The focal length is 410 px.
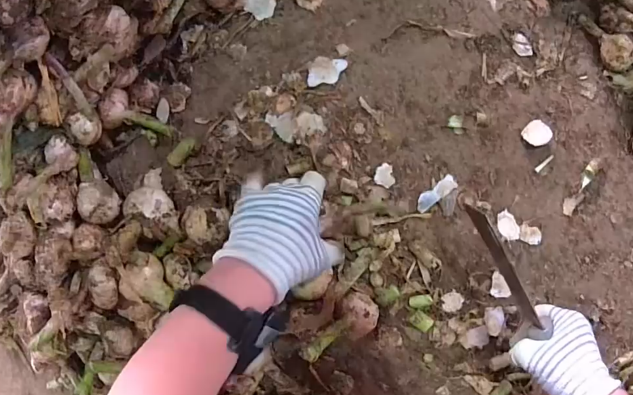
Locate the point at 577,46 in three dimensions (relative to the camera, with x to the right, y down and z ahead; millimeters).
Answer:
(318, -207, 411)

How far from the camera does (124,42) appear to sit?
0.390 m

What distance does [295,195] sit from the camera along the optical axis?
1.171ft

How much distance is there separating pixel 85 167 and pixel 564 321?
0.524m

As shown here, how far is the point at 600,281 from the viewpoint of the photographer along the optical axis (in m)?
0.409

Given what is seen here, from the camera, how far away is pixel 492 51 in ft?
1.398

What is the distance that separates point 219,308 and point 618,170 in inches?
18.88

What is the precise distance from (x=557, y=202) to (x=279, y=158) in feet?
1.073

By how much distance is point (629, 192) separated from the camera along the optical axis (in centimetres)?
40.4

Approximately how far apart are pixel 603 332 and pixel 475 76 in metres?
0.369

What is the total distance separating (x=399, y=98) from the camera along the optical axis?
0.439m

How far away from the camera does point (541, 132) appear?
0.403 metres

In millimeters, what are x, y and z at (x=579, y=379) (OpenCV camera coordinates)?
(215, 146, 257)

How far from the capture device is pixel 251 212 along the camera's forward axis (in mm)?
349

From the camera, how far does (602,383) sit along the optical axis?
9.79 inches

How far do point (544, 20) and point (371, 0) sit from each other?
214mm

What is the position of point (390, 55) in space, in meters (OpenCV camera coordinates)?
(0.079, -0.163, 0.436)
